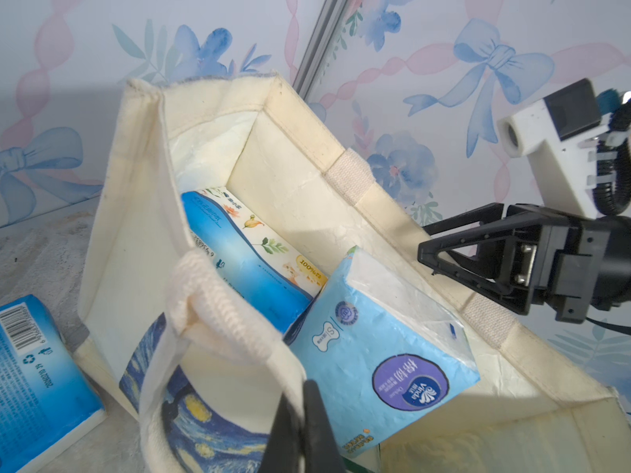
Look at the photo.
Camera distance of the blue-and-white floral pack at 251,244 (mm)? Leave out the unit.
218
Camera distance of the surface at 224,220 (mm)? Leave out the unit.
216
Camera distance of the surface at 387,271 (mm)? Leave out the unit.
182
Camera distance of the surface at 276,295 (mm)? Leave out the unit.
202
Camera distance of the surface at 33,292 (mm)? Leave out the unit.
294
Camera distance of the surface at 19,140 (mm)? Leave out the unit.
283
